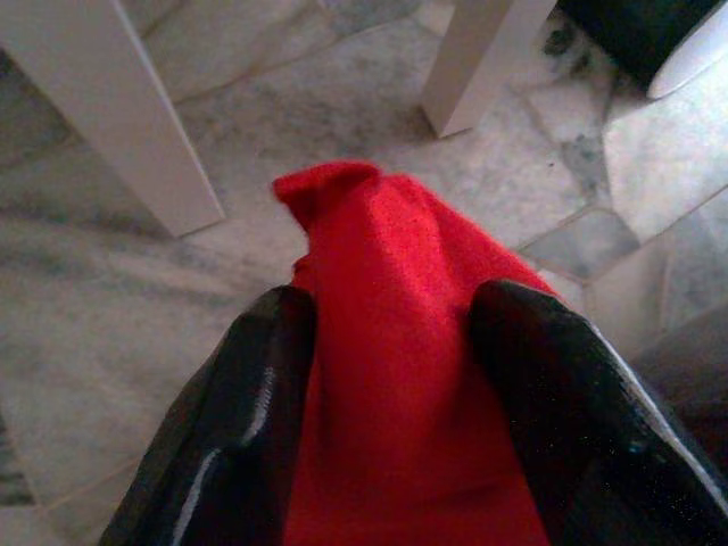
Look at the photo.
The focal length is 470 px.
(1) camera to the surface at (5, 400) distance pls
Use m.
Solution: 0.476 metres
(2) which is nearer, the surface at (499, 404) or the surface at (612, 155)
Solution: the surface at (499, 404)
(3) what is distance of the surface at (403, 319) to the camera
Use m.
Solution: 0.087 metres
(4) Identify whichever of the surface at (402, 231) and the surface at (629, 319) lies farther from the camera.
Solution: the surface at (629, 319)
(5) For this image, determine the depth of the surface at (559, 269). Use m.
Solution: 0.594 metres
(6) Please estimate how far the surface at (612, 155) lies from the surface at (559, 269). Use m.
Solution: 0.197 metres
